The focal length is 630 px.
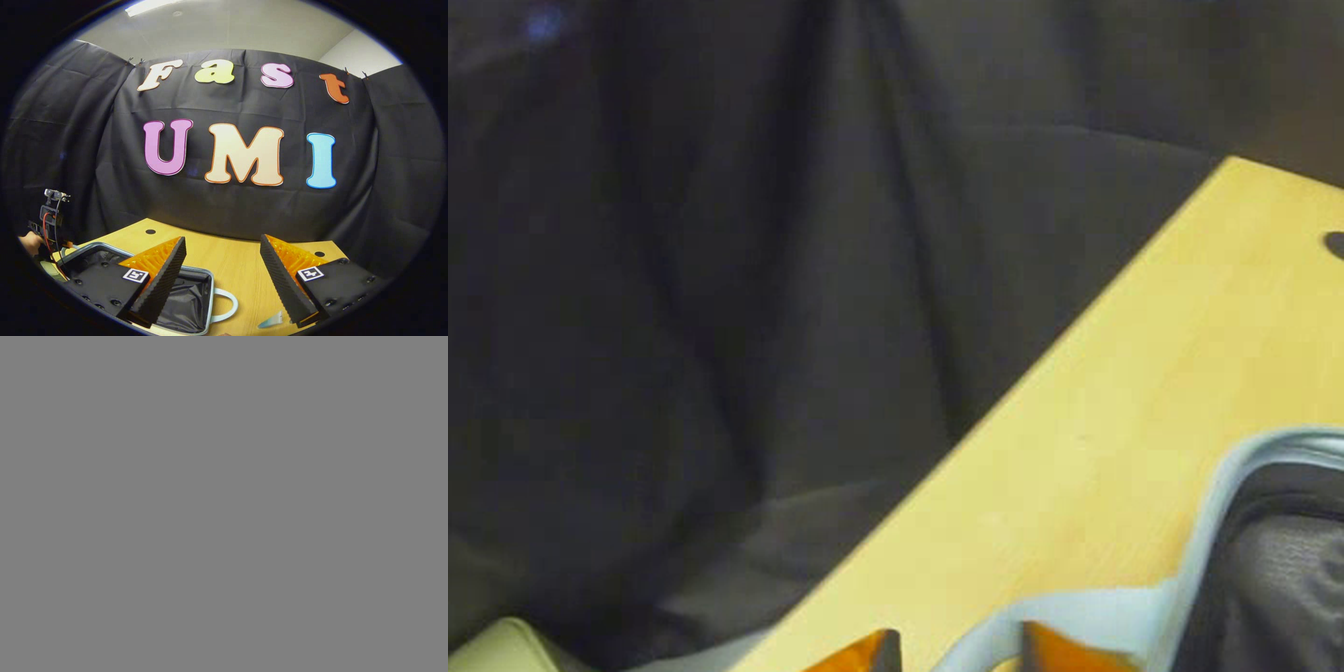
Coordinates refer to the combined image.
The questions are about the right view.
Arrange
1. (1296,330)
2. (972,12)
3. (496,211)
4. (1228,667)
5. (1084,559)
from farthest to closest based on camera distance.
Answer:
1. (972,12)
2. (496,211)
3. (1296,330)
4. (1084,559)
5. (1228,667)

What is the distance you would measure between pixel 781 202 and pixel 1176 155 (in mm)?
415

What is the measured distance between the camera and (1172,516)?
0.234 metres

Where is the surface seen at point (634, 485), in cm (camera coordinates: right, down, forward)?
(-30.9, 19.0, 65.6)

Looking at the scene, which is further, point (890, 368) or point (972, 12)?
point (890, 368)

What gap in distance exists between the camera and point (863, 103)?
627 mm

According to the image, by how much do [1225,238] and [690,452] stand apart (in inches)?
24.22

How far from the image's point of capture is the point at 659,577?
2.414ft

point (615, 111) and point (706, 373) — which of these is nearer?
point (615, 111)

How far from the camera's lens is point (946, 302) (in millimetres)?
814

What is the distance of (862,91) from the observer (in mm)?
619

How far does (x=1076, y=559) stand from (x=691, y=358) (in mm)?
523

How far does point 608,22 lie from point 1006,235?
1.728ft

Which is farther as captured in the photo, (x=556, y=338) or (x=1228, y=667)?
(x=556, y=338)

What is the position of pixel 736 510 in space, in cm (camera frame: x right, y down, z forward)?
(-22.0, 26.3, 78.7)

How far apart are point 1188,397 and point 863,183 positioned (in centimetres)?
48.4

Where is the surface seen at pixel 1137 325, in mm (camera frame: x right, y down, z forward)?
(144, -9, 350)

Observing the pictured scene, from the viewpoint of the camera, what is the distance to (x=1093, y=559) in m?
0.224

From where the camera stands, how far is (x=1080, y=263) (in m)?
0.715

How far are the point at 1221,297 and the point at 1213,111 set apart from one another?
276mm

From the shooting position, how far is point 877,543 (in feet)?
0.805

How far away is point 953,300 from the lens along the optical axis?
0.814 m

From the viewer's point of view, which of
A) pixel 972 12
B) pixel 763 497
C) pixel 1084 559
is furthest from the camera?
pixel 763 497
